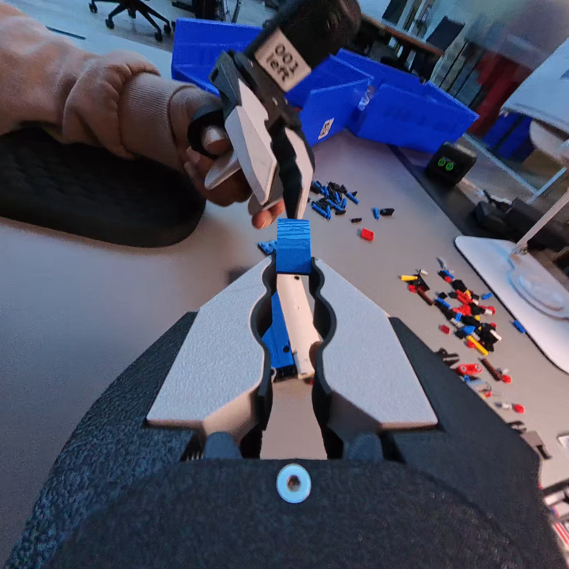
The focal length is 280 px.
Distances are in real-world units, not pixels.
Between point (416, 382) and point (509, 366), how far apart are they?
0.296 meters

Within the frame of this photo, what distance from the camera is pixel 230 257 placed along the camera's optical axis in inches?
10.74

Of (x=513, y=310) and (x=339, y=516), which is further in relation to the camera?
(x=513, y=310)

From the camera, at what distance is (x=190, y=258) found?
258 millimetres

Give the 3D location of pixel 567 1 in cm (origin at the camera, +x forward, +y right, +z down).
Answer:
(311.5, 324.0, -323.7)

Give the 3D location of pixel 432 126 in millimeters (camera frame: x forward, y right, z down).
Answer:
(611, 326, -348)

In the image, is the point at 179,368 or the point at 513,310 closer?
the point at 179,368

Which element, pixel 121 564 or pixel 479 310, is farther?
pixel 479 310

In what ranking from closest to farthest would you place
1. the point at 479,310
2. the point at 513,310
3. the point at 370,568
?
the point at 370,568, the point at 479,310, the point at 513,310

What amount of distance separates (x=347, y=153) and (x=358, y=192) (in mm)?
138

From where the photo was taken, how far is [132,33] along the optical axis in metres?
2.604

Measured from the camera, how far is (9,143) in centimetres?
25.7

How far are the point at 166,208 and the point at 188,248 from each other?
42 mm

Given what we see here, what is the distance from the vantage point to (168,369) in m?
0.076

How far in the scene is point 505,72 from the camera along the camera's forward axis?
3.868m

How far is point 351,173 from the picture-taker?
47.5cm

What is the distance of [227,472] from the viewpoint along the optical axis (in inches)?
2.02

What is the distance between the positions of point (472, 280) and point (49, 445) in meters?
0.438

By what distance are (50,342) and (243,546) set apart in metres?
0.198

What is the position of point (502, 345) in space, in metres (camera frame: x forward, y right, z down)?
(0.299, 0.238, 0.066)

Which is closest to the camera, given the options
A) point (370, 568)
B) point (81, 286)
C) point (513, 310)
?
point (370, 568)

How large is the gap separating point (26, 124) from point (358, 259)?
352mm

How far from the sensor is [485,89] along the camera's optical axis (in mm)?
4132
